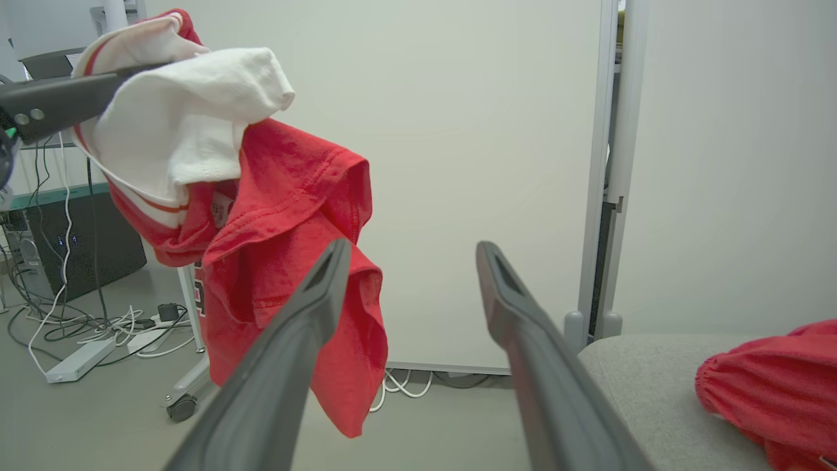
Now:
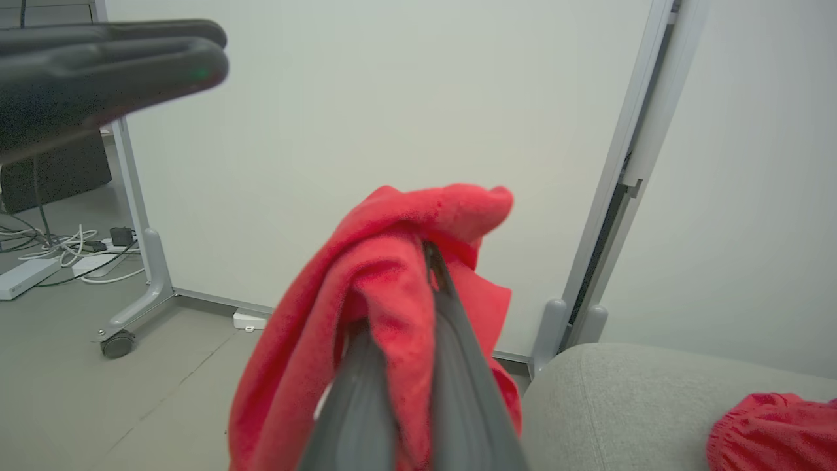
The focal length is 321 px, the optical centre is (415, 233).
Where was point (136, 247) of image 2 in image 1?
[184, 320]
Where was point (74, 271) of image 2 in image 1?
[129, 348]
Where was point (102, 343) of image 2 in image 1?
[169, 407]
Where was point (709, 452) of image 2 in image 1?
[697, 391]
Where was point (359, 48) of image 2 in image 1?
[375, 128]
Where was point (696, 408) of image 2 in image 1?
[693, 370]
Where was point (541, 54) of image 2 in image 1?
[519, 113]
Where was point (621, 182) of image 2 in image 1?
[606, 200]
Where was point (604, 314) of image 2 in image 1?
[618, 319]
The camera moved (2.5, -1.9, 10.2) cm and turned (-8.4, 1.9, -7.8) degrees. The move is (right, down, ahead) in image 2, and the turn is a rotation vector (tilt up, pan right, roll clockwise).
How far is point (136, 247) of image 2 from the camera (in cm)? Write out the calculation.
Same point in image 1: (184, 320)
Lens distortion: small
Corrected for the turn = (184, 320) rotated by (8.4, -1.9, 7.8) degrees = (166, 240)
Parallax in x = 166 - 136 = 30 px
Pixels from centre = 166 - 415 = -249 px
Depth = (focal length * move right - pixels from centre * move ahead) / parallax = (321 * 2.5 - (-249) * 10.2) / 30 = (802.5 - (-2539.8)) / 30 = 3342.3 / 30 = 111.4 cm
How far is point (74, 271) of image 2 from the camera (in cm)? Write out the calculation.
Same point in image 1: (129, 348)
Lens distortion: too large to triangulate
Depth by eye ≈ 95.2 cm
